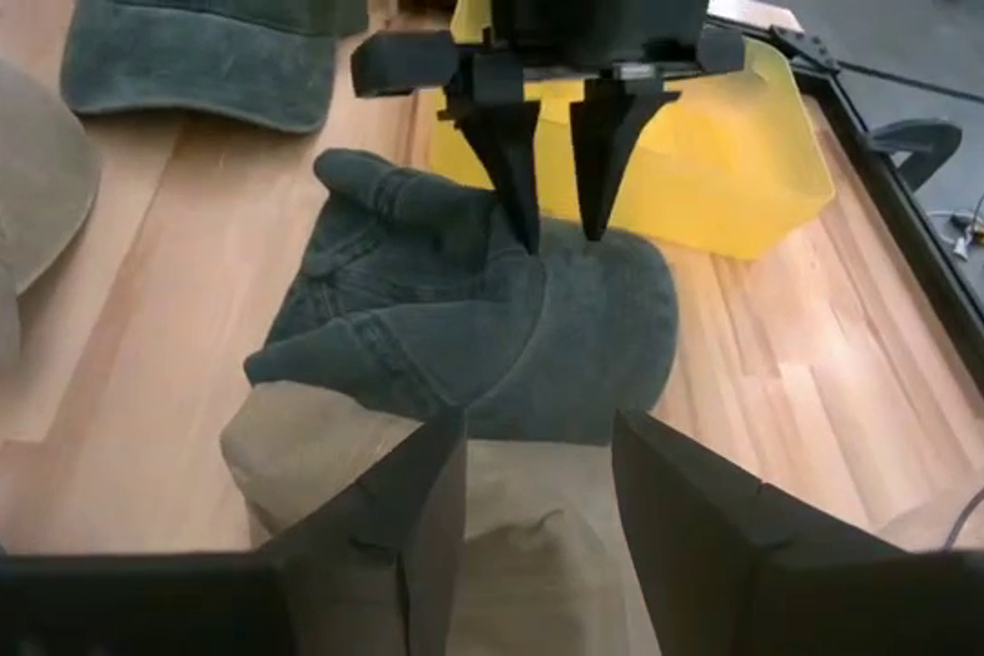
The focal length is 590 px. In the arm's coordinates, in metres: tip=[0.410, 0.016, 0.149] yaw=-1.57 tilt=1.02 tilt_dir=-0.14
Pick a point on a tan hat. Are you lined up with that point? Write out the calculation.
Tan hat: at (6, 170)
Spot straight below the gripper: (424, 614)
Offset right in the picture: about -0.210 m
Offset up in the picture: about 0.168 m
Picture right, in the arm's axes = (cos(yaw), sin(yaw)) = (cos(-1.57), sin(-1.57)) = (0.001, -1.000)
Picture up, in the arm's axes = (-sin(yaw), cos(yaw)) = (1.000, 0.001)
Move = offset right * picture right + offset up * picture up = -0.210 * (0.001, -1.000) + 0.168 * (1.000, 0.001) = (0.168, 0.210) m
Target = tip + move = (0.410, 0.016) + (0.168, 0.210) = (0.578, 0.226) m
Distance to move = sqrt(0.168^2 + 0.210^2) = 0.269 m
Lined up (within 0.02 m)? 0.269 >= 0.02, so no
